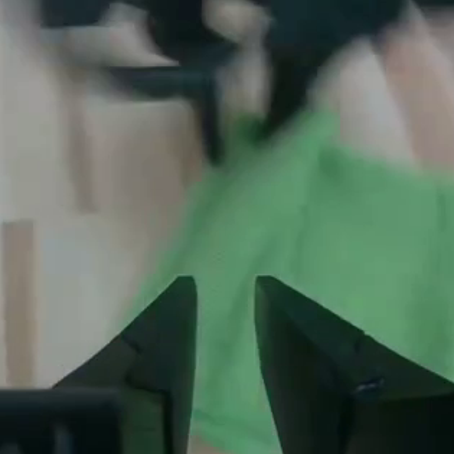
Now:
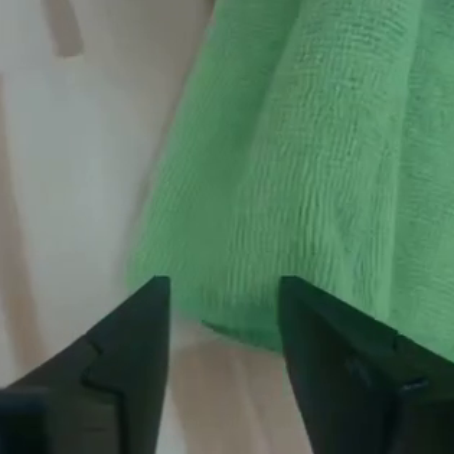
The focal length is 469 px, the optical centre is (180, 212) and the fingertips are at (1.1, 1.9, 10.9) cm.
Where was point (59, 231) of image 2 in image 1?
[61, 331]
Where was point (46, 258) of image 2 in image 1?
[48, 350]
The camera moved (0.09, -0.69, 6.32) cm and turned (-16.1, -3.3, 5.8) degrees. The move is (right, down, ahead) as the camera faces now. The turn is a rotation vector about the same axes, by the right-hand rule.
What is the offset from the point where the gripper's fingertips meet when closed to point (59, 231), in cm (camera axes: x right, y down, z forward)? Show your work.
Match in image 1: (61, 331)
Lens distortion: small
Without the rotation = (61, 331) rotated by (16.1, 3.3, -5.8) degrees = (98, 206)
Shift in x = 98 - 59 = 39 px
Pixels from centre = 98 - 180 = -82 px
Depth = (focal length × move right - pixels from centre × move ahead) / shift = (469 × 0.09 - (-82) × 6.32) / 39 = (42.21 - (-518.24)) / 39 = 560.45 / 39 = 14.4 cm
Right of the camera = (x - centre x) × depth / focal length = (59 - 180) × 14.4 / 469 = -3.7 cm
Down from the camera = (y - centre y) × depth / focal length = (231 - 212) × 14.4 / 469 = 0.6 cm
From the fingertips = (right, down, depth) - fingertips = (-3.7, 0.6, 14.4) - (1.1, 1.9, 10.9) = (-4.8, -1.3, 3.5) cm
Between the fingers? no
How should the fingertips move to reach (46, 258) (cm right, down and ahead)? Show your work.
Match in image 1: (48, 350)
Lens distortion: small
Without the rotation = (48, 350) rotated by (16.1, 3.3, -5.8) degrees = (89, 224)
Shift in x = 89 - 46 = 43 px
Pixels from centre = 89 - 180 = -91 px
Depth = (focal length × move right - pixels from centre × move ahead) / shift = (469 × 0.09 - (-91) × 6.32) / 43 = (42.21 - (-575.12)) / 43 = 617.33 / 43 = 14.4 cm
Right of the camera = (x - centre x) × depth / focal length = (46 - 180) × 14.4 / 469 = -4.1 cm
Down from the camera = (y - centre y) × depth / focal length = (258 - 212) × 14.4 / 469 = 1.4 cm
From the fingertips = (right, down, depth) - fingertips = (-4.1, 1.4, 14.4) - (1.1, 1.9, 10.9) = (-5.2, -0.5, 3.5) cm
Between the fingers? no
